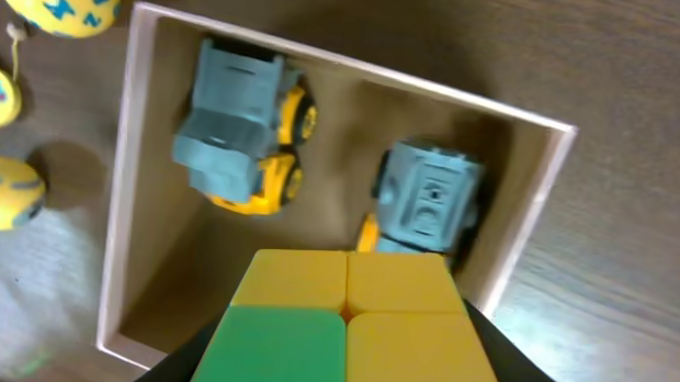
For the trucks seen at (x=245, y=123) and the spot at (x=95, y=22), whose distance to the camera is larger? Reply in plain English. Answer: The spot at (x=95, y=22) is deeper.
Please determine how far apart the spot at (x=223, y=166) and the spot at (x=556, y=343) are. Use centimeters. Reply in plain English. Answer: They're about 26.3 cm apart.
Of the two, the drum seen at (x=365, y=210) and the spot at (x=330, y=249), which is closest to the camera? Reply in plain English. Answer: The camera can't see the drum from here.
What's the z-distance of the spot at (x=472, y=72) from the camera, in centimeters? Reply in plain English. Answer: The spot at (x=472, y=72) sits about 23.0 cm away.
